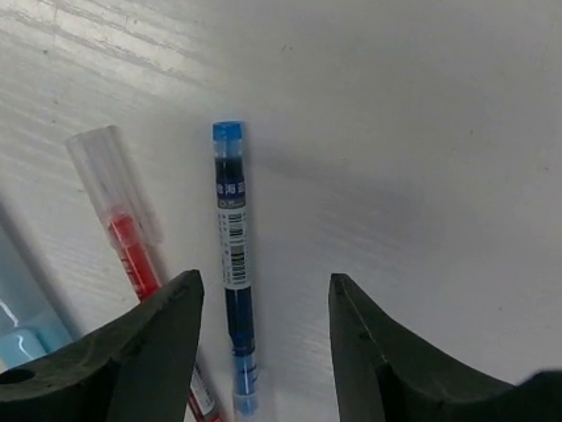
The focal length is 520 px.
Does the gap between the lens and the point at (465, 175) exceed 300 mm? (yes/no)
No
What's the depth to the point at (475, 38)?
17.3 cm
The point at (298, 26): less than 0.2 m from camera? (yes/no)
Yes
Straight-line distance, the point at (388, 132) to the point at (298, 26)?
4.6 cm
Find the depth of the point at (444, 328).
20.4 cm
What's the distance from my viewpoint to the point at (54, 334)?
17.9 cm
